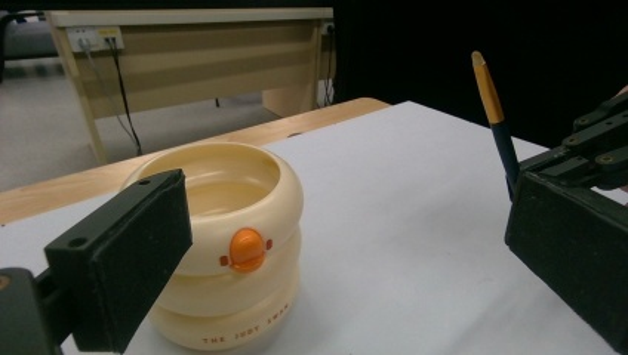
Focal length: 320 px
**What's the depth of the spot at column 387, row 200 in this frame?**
33.5 centimeters

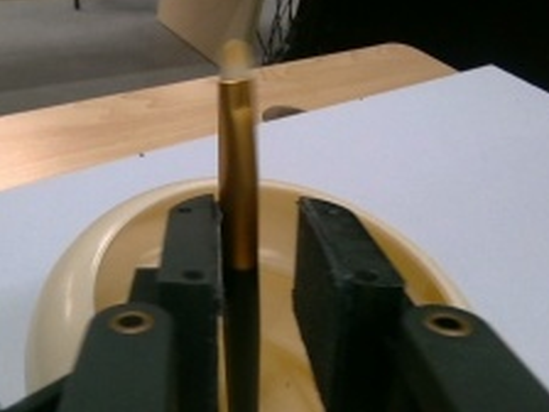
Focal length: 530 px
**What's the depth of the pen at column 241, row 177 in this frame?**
9.9 centimeters

